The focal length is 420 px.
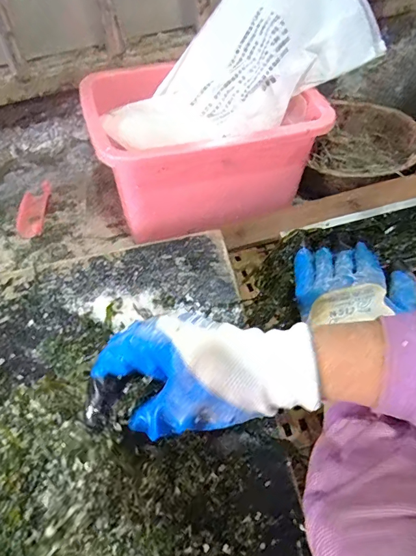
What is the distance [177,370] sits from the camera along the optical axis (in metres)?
0.268

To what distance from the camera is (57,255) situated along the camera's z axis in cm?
53.2

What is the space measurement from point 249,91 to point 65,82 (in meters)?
0.242

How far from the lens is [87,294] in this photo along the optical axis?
0.435m

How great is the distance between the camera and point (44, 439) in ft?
1.156

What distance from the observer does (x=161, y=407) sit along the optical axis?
0.901 ft

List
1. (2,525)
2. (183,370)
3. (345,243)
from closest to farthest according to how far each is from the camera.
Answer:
1. (183,370)
2. (2,525)
3. (345,243)

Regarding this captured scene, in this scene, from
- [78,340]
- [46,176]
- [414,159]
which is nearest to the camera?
[78,340]

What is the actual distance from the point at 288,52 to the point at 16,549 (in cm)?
52.5

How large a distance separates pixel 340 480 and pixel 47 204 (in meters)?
0.521

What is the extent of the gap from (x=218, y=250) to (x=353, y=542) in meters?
0.295

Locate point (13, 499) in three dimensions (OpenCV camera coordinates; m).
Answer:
(-0.151, 0.171, 0.327)

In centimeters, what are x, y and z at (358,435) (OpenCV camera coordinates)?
(10.3, 10.8, 29.1)

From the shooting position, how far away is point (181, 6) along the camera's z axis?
1.957 feet

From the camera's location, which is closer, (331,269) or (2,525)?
(2,525)

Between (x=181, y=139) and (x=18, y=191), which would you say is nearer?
(x=181, y=139)

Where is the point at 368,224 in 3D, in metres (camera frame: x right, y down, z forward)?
(0.182, -0.060, 0.479)

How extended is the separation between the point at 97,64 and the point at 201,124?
0.579ft

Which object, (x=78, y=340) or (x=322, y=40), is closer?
(x=78, y=340)

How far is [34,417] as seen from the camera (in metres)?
0.364

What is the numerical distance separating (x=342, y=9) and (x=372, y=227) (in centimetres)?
24.8

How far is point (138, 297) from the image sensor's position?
0.432m

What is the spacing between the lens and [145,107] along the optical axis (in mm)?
498
